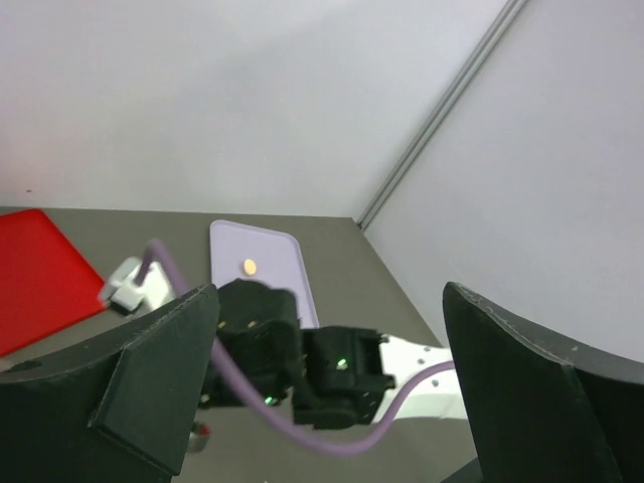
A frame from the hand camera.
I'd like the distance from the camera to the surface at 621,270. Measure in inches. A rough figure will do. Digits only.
29
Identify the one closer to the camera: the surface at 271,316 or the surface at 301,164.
surface at 271,316
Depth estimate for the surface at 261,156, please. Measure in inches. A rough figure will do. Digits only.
35
